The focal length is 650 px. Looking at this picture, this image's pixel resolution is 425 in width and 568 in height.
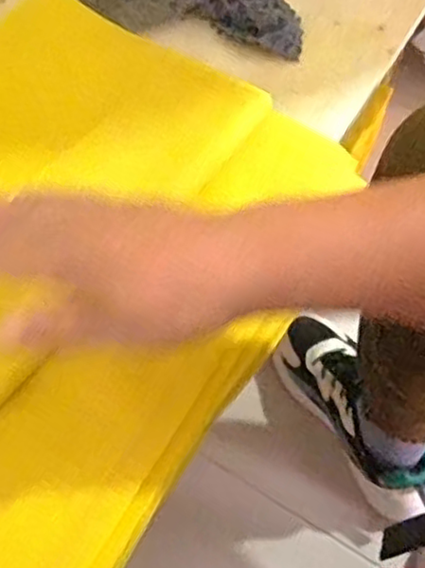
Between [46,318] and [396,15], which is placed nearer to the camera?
[46,318]

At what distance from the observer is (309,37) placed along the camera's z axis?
509mm

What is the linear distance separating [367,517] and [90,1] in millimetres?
611

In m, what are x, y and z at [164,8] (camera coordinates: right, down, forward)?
(-0.038, -0.217, 0.496)

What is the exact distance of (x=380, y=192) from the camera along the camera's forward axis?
290 millimetres

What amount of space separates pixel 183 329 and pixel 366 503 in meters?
0.57

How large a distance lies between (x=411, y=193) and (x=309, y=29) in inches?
10.98

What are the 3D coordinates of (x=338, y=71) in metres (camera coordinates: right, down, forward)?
(0.099, -0.167, 0.504)

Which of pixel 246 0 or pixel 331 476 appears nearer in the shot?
pixel 246 0

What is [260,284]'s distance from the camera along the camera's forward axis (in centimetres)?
27.8

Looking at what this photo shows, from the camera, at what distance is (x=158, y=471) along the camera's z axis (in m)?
0.35

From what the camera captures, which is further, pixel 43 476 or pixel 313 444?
pixel 313 444

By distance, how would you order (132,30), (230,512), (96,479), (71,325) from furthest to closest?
(230,512) → (132,30) → (96,479) → (71,325)

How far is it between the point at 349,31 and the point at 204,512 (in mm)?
544

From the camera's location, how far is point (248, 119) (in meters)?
0.43

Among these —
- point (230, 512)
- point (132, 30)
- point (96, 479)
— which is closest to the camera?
point (96, 479)

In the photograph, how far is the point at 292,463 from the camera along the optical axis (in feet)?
2.58

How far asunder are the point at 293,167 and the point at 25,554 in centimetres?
27.8

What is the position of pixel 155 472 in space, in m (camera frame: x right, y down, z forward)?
(-0.030, 0.098, 0.348)

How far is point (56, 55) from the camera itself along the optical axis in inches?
19.00

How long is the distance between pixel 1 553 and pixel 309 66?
15.48 inches

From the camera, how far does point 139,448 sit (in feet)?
1.15

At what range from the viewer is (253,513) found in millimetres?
771
